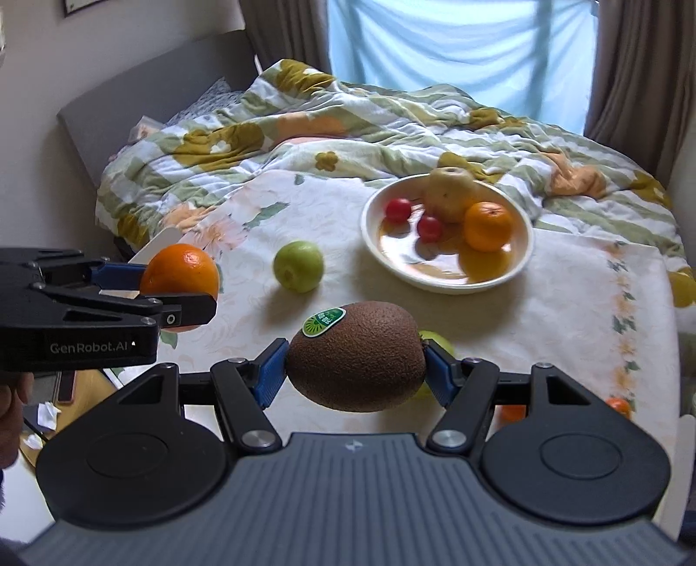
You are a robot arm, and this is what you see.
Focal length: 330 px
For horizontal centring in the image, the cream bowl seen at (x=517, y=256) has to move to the left.
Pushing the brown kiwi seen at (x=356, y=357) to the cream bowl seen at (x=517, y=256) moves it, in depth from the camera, farther
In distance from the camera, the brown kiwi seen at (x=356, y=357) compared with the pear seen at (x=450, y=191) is closer.
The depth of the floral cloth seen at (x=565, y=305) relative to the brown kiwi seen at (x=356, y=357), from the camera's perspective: farther.
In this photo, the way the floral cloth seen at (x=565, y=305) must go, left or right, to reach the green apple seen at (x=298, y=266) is left.
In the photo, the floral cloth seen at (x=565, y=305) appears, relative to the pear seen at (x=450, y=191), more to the right.
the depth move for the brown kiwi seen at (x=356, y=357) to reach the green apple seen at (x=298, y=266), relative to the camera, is farther
